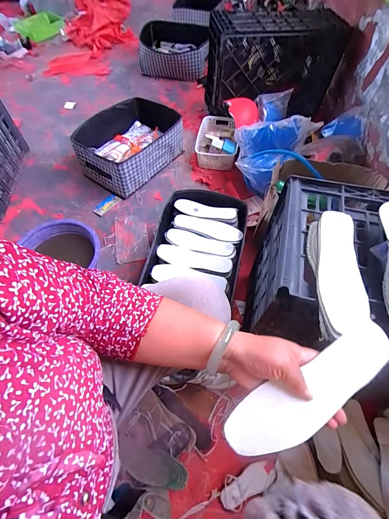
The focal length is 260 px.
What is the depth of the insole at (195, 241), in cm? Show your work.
Opposite edges: (164, 233), (235, 254)
Real size ≈ 24.3 cm
Apparent size = √((235 - 164)² + (254 - 233)²) = 74 px
Distance = focal length · real size / apparent size = 260 · 24.3 / 74 = 85.4 cm
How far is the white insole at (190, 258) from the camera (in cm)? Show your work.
Opposite edges: (156, 251), (232, 268)
Real size ≈ 24.3 cm
Apparent size = √((232 - 156)² + (268 - 251)²) = 78 px
Distance = focal length · real size / apparent size = 260 · 24.3 / 78 = 81.0 cm
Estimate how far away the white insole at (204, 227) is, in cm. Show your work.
Opposite edges: (173, 220), (243, 236)
Real size ≈ 24.4 cm
Apparent size = √((243 - 173)² + (236 - 220)²) = 72 px
Distance = focal length · real size / apparent size = 260 · 24.4 / 72 = 88.1 cm
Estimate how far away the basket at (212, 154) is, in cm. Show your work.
Opposite edges: (216, 116), (216, 170)
Real size ≈ 26.6 cm
Apparent size = 170 - 116 = 54 px
Distance = focal length · real size / apparent size = 260 · 26.6 / 54 = 128.1 cm
